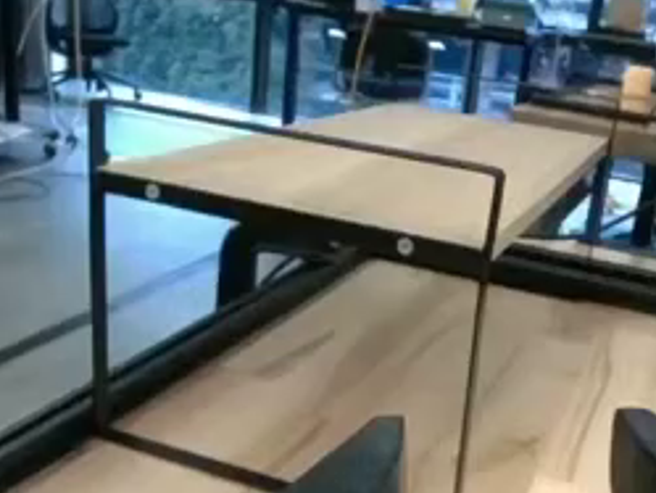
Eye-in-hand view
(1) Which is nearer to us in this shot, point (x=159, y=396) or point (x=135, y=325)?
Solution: point (x=159, y=396)
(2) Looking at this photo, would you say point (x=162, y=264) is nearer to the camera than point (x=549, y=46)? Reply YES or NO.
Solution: YES
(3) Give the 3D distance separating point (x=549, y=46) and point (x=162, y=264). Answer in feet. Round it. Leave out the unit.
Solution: 6
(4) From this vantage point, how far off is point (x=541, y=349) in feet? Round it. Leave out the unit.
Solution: 2
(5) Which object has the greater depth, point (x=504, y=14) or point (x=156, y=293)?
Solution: point (x=504, y=14)
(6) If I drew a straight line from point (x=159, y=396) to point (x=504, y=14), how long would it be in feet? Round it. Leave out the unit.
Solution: 11
